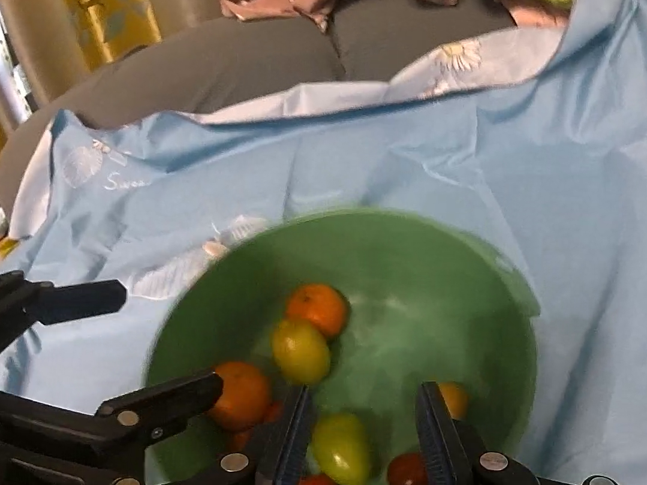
Input: Edge to edge, how wide is the yellow-green fruit located at <301, 350>? Reply in plain English.
Output: Close to 1.8 inches.
Input: Which is nearer in depth, the yellow-green fruit located at <301, 350> or the green fruit located at <342, 451>? Reply in plain English.
Output: It's the green fruit.
Input: What's the distance to the green bowl located at <489, 301> from the camera position? Reply in plain English.
Output: That's 7.7 inches.
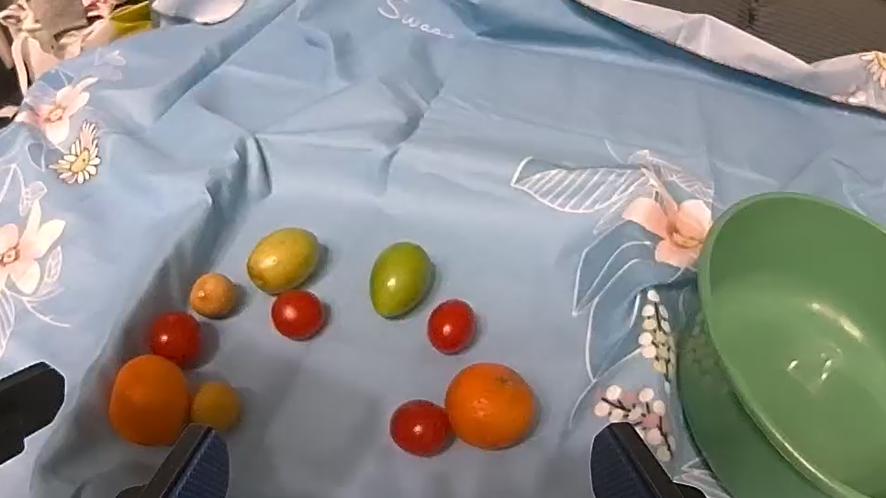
Input: Edge to edge, how wide is the tomato located at <420, 426>? Reply in plain English.
Output: Close to 1.1 inches.
Input: What's the distance to the tomato located at <420, 426> from the camera position? Reply in plain English.
Output: That's 10.1 inches.
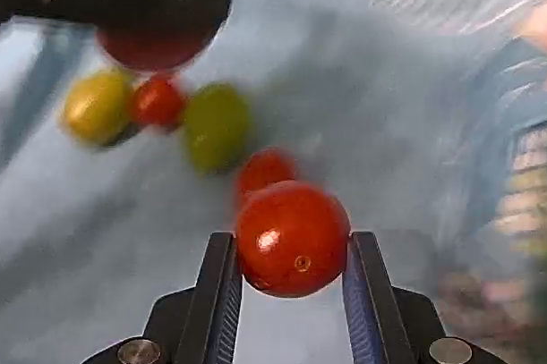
Input: Edge to edge, how wide is the small red tomato located at <293, 237>? Reply in plain English.
Output: Close to 1.0 inches.
Input: What's the distance to the small red tomato located at <293, 237> from the camera position? Reply in plain English.
Output: That's 4.4 inches.
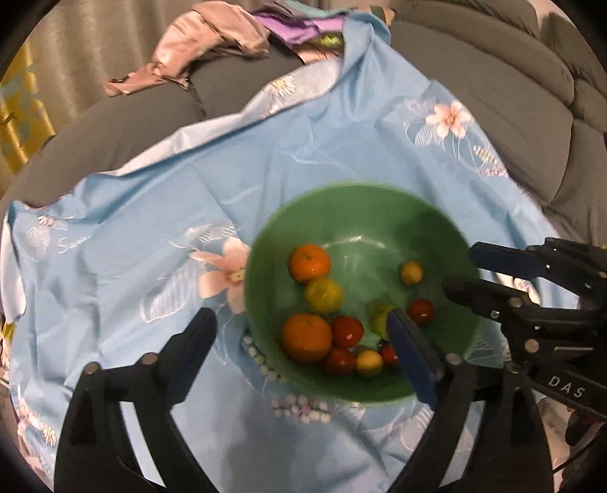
Input: What's the distance to the blue floral cloth located at <159, 212> from the camera position? Reply in plain English.
Output: That's 12.8 inches.
